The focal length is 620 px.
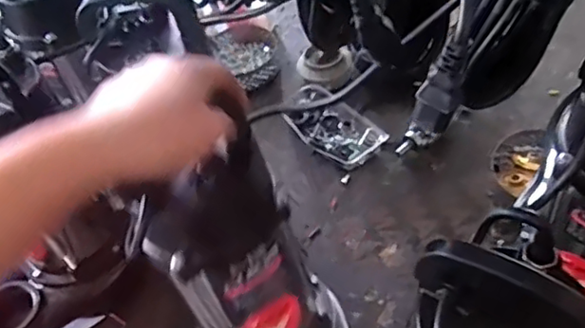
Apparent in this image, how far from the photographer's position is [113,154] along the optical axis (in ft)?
1.289

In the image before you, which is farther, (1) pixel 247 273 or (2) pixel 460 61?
(1) pixel 247 273

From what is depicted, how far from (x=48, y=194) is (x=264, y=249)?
197 millimetres

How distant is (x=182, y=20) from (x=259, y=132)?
366mm

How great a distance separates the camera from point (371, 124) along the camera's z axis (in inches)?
37.09

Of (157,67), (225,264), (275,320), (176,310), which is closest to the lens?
(157,67)

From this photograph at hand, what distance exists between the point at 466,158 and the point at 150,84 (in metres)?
0.620

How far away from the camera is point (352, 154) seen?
91.4 centimetres

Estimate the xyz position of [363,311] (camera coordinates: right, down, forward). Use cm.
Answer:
(8.8, 18.4, 77.2)

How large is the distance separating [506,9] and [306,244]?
46.8 cm

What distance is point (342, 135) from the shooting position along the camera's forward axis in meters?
0.935

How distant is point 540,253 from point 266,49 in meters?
0.774

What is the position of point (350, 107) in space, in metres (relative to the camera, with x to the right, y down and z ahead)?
(0.091, -0.088, 0.967)

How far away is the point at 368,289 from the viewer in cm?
78.6

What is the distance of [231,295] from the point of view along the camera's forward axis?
0.524 metres

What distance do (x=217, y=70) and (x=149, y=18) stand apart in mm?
226

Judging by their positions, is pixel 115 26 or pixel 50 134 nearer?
pixel 50 134

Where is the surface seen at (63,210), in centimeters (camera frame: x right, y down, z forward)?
(-14.4, 3.0, 39.0)

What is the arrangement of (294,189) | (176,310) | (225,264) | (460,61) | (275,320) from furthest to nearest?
(294,189)
(176,310)
(275,320)
(225,264)
(460,61)

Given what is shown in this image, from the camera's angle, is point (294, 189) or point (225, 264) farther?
point (294, 189)

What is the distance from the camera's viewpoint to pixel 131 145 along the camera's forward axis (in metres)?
0.398

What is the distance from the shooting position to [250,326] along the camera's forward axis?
558 millimetres

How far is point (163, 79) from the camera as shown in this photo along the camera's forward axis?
0.424 metres
